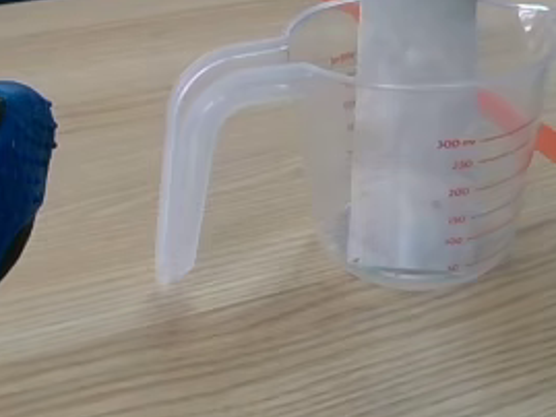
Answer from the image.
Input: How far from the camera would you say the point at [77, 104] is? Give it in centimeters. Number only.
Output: 43.5
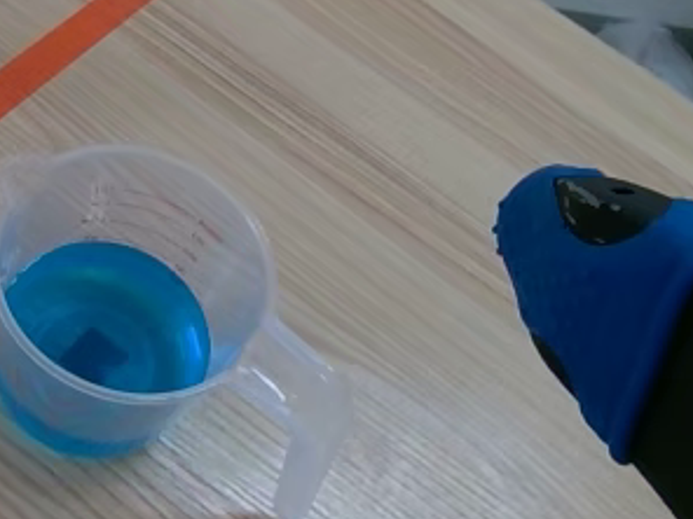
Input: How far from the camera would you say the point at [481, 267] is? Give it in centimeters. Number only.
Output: 46.4
